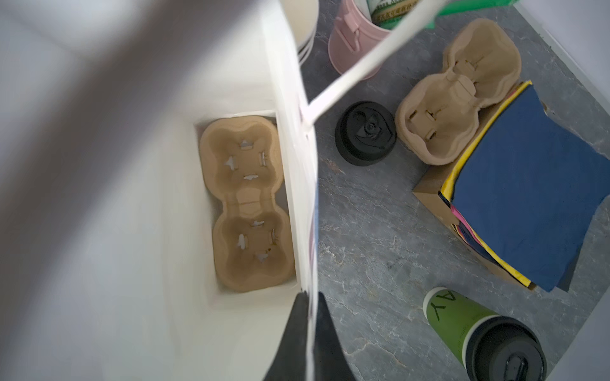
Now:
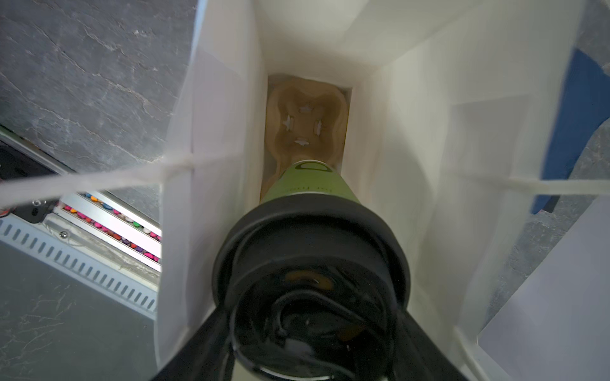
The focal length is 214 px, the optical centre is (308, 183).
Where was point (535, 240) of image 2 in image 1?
[558, 320]
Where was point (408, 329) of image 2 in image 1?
on the gripper
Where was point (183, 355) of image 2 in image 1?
on the gripper
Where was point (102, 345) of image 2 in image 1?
out of view
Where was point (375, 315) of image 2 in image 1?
moved
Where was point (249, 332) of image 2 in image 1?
moved
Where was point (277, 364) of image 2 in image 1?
moved
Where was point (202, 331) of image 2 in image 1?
on the gripper
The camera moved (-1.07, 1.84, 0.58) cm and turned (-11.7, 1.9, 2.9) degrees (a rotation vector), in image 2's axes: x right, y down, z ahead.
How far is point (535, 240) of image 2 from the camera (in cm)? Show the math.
In image 1: (558, 320)
Lens distortion: small, but non-square pixels can throw off triangulation
Estimated depth ≈ 42.9 cm
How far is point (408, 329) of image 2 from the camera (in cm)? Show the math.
In image 1: it moves with the camera, so can't triangulate
Estimated depth ≈ 7.2 cm
